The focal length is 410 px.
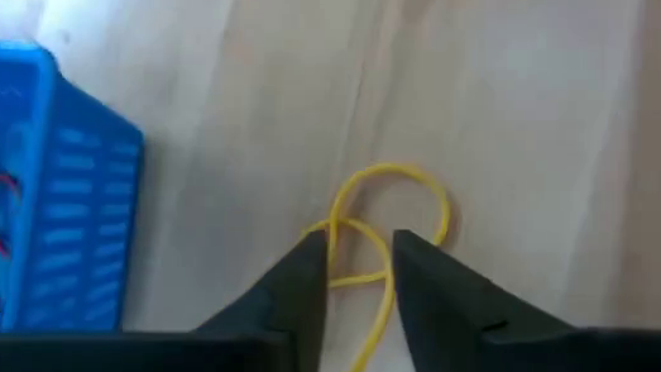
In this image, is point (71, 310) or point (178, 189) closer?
point (71, 310)

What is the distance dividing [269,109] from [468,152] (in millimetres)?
70

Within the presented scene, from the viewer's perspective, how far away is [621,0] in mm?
124

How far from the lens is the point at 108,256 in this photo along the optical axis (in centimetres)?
14.0

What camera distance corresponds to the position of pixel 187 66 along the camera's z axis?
156 millimetres

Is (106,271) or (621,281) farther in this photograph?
(106,271)

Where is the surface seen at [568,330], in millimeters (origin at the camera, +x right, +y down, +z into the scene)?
(34, 20, 58)

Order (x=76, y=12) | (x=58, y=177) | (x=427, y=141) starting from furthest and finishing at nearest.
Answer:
(x=76, y=12) > (x=427, y=141) > (x=58, y=177)

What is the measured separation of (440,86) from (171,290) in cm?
12.1

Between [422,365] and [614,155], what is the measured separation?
90mm

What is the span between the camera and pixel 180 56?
0.157m

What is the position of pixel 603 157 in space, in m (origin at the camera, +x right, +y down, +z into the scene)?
(0.083, -0.009, 0.123)

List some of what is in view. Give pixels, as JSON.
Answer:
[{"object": "yellow rubber band", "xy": [378, 246]}]

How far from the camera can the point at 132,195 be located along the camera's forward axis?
0.495ft

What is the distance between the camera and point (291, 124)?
14.6cm

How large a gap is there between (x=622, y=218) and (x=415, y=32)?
8.6cm

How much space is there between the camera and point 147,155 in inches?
6.20

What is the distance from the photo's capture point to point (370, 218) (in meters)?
0.138
